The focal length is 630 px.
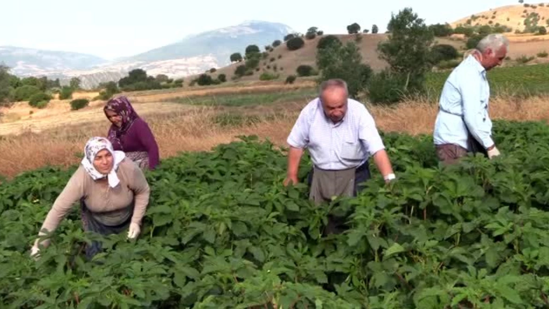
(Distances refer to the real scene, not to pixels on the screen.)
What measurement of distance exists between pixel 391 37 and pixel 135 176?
2488cm

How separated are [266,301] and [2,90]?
31644 mm

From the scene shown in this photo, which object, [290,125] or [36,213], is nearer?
[36,213]

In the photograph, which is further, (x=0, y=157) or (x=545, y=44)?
(x=545, y=44)

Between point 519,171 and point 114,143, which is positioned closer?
point 519,171

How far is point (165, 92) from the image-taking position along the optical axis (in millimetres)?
60287

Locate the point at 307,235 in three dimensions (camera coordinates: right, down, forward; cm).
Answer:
(22, 55, 426)

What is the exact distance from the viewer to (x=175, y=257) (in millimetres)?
3396

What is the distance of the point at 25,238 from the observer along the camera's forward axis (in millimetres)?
4075

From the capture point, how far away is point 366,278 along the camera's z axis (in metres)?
3.34

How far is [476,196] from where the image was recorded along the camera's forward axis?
12.6 ft

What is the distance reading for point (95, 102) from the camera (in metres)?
54.7

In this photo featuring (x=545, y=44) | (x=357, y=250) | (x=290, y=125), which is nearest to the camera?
(x=357, y=250)

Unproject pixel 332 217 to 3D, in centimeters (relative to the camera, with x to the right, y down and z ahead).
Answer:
(38, 42, 414)

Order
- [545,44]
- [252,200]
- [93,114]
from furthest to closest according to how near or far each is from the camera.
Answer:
1. [545,44]
2. [93,114]
3. [252,200]

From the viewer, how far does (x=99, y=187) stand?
13.3ft

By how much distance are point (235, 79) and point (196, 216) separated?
75774 mm

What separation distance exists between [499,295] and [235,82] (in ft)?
224

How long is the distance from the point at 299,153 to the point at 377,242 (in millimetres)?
1450

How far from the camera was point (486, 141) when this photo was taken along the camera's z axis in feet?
15.8

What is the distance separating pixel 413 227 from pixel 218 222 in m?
1.10

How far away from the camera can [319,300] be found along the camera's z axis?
2.41m

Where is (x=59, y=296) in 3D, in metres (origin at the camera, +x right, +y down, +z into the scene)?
(-0.99, 0.65, 2.90)
